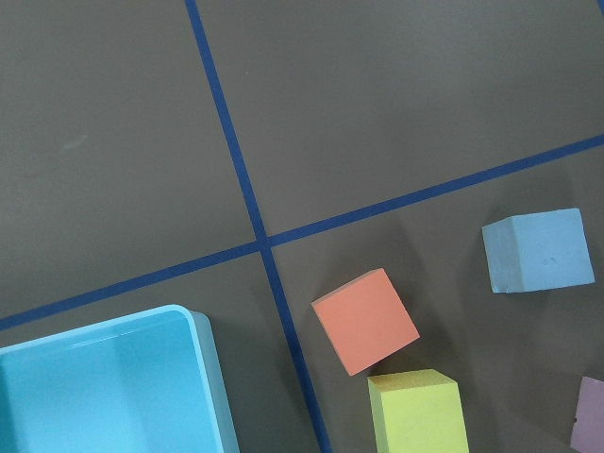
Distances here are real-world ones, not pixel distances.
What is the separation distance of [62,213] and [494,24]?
1.488ft

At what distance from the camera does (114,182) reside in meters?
0.40

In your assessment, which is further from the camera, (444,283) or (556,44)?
(556,44)

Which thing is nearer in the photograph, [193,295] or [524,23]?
[193,295]

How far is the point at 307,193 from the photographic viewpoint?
408 mm

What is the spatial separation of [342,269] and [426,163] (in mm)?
129

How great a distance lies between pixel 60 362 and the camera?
38.1 cm

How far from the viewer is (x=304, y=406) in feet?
1.26

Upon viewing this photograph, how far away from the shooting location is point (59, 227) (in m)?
0.40

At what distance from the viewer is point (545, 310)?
40.1 cm

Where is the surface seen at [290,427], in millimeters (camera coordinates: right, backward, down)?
(-10, -382, 173)

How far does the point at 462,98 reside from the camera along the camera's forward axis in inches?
16.70

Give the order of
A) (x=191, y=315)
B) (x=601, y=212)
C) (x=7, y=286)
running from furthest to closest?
(x=601, y=212)
(x=7, y=286)
(x=191, y=315)

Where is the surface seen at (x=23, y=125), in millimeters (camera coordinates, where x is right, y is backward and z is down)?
(-260, -407, -96)

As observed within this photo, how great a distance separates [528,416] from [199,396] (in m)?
0.29

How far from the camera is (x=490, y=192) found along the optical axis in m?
0.41

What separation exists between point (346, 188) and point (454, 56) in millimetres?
171

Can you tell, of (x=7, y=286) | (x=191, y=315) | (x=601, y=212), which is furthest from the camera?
(x=601, y=212)

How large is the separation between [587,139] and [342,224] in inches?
10.03

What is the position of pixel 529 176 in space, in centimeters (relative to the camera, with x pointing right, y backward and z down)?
(21.7, -41.7, -5.0)

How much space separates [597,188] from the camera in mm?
418

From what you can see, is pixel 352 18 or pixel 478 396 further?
pixel 352 18

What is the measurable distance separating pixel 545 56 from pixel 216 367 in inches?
16.91
